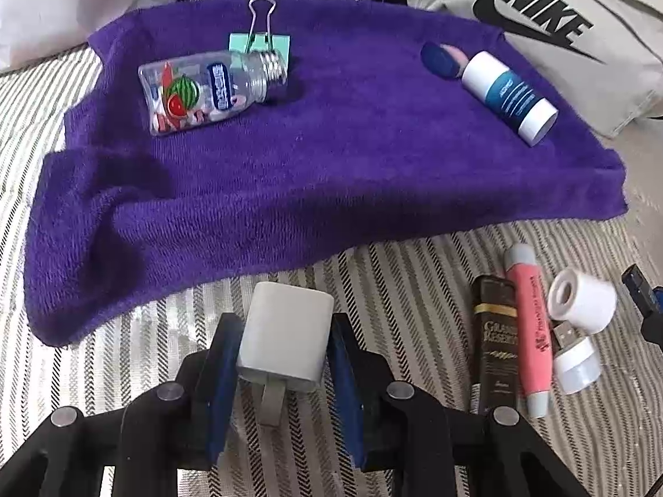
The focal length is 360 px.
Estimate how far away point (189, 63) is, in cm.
16.9
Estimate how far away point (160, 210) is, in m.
0.120
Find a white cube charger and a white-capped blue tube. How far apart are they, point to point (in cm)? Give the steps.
White cube charger: at (285, 341), depth ≈ 10.1 cm
White-capped blue tube: at (510, 99), depth ≈ 20.6 cm
Gap in the image plane ≈ 20.6 cm
Depth gap = 20.6 - 10.1 = 10.5 cm
Total distance = √(gap in the image plane² + depth gap²) = √(20.6² + 10.5²) = 23.1 cm
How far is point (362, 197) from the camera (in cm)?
13.1
